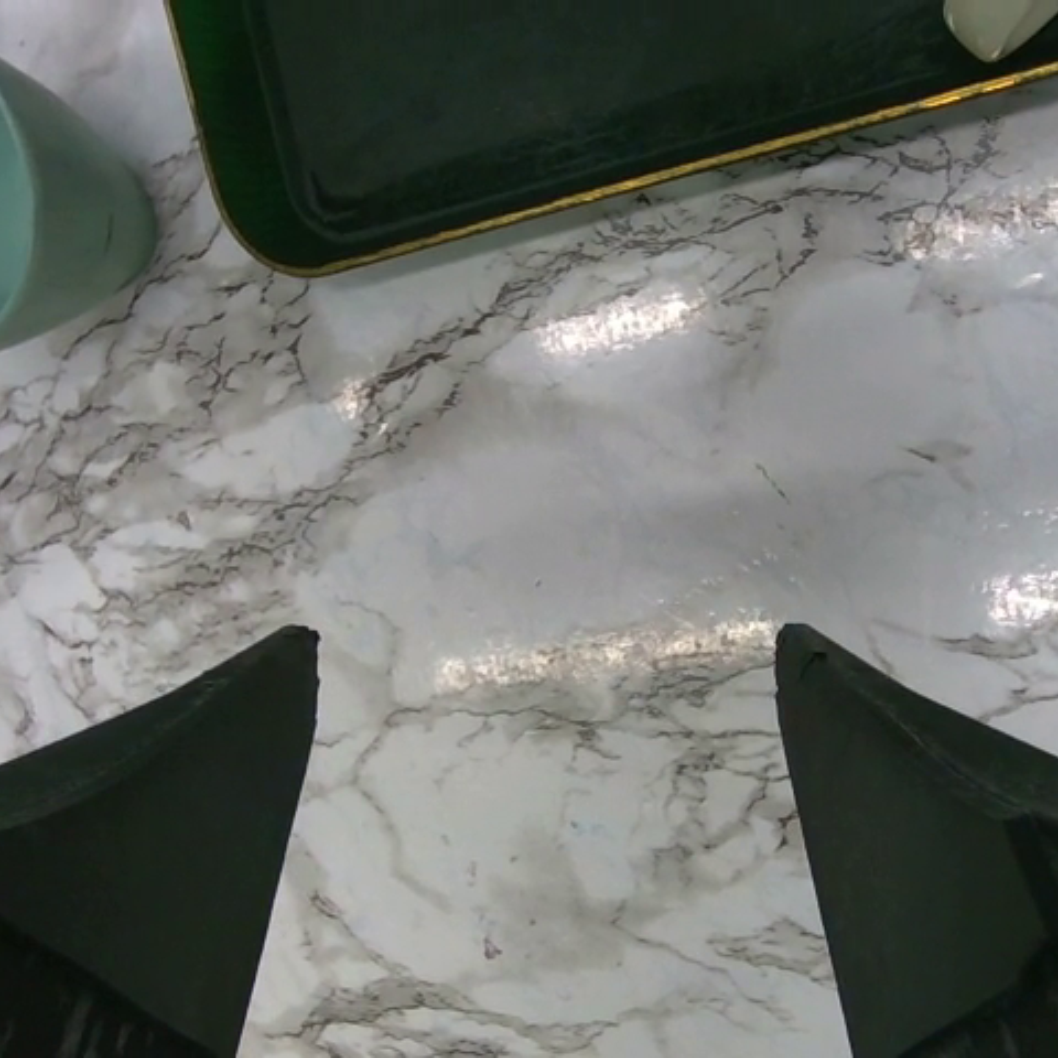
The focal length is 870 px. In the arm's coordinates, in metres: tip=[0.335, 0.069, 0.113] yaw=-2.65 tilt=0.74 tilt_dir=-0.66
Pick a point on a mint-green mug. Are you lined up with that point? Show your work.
Mint-green mug: pixel (7, 219)
Going straight down, the gripper lands at: (682, 535)
Gap right in the image ≈ -0.221 m
Gap up in the image ≈ 0.097 m
Image right, in the arm's axes = (cos(yaw), sin(yaw)) = (cos(-2.65), sin(-2.65)) = (-0.882, -0.472)
Image up, in the arm's axes = (-sin(yaw), cos(yaw)) = (0.472, -0.882)
Move = gap right × image right + gap up × image up = -0.221 × (-0.882, -0.472) + 0.097 × (0.472, -0.882) = (0.241, 0.019) m
Target = tip + move = (0.335, 0.069) + (0.241, 0.019) = (0.576, 0.088) m
Length of the move = √(0.241² + 0.019²) = 0.242 m
Lined up (within 0.02 m)? 0.242 ≥ 0.02, so no
